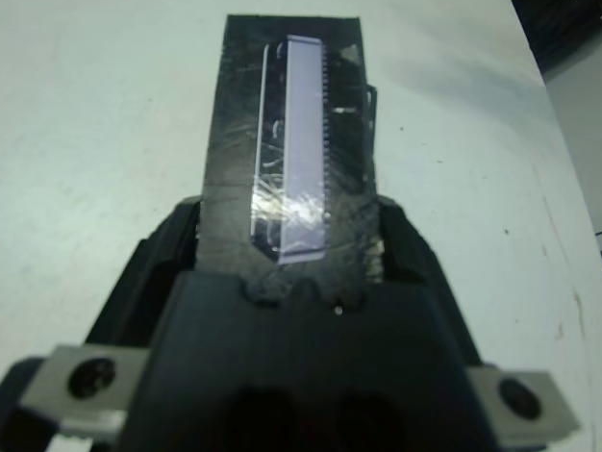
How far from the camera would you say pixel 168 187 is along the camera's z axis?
4.25 inches

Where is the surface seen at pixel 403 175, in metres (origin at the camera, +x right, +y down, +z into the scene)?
(0.057, -0.028, 0.161)

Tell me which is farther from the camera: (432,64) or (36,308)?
(432,64)

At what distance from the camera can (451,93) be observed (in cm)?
21.9

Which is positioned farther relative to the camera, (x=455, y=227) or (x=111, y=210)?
(x=455, y=227)

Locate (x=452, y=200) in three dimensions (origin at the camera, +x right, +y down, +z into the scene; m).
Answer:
(0.086, -0.015, 0.168)

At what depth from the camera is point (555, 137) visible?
0.834 feet

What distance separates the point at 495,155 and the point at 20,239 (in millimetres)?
260

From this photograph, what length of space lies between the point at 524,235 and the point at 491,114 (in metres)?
0.10

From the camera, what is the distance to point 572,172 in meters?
0.24

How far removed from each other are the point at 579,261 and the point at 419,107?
5.68 inches

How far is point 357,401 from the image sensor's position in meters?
0.04

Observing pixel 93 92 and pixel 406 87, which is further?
pixel 406 87

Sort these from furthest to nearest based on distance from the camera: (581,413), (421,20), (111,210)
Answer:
(421,20)
(581,413)
(111,210)

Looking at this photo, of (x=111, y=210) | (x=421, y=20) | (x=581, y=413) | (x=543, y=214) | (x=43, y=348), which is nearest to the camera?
(x=43, y=348)

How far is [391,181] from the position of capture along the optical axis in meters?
0.16

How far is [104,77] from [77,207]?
63 millimetres

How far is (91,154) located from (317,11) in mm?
183

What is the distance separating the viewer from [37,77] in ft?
0.34

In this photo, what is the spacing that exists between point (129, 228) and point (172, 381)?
7.3 centimetres

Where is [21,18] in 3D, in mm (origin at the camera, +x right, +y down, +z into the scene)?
(-124, -92, 113)

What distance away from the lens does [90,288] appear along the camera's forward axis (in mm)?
85

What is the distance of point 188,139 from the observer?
12.0cm
